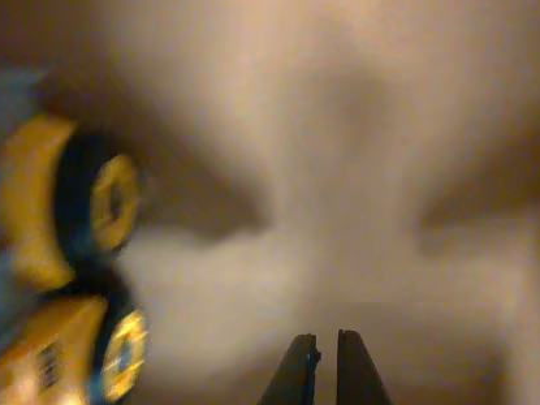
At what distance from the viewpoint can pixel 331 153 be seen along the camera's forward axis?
118 mm

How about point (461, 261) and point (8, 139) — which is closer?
point (8, 139)

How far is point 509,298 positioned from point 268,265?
7.6 centimetres

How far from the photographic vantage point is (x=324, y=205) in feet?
0.403

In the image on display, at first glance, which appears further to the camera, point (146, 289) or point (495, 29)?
point (146, 289)

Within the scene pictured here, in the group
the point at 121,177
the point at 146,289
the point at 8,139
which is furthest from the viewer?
the point at 146,289

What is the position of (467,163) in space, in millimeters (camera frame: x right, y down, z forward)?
(57, -11, 116)

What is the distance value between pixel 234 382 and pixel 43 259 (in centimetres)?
7.5

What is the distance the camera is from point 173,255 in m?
0.130

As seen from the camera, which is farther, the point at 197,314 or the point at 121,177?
the point at 197,314

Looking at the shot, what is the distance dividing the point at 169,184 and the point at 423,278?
3.18 inches

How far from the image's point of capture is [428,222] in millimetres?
121

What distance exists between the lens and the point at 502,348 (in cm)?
12.9

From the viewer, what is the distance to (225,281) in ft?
0.430

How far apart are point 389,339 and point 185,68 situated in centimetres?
10.2

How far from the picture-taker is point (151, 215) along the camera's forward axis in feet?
0.416

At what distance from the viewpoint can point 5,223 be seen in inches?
3.47

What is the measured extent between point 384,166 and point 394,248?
0.025 m

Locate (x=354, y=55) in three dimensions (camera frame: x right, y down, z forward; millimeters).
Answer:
(23, -39, 111)

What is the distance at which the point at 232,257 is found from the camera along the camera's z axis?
0.129 meters

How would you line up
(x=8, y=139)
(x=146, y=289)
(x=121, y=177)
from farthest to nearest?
(x=146, y=289)
(x=121, y=177)
(x=8, y=139)

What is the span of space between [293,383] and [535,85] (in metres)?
0.101

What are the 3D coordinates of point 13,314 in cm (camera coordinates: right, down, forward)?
(-5.2, 2.3, 9.2)
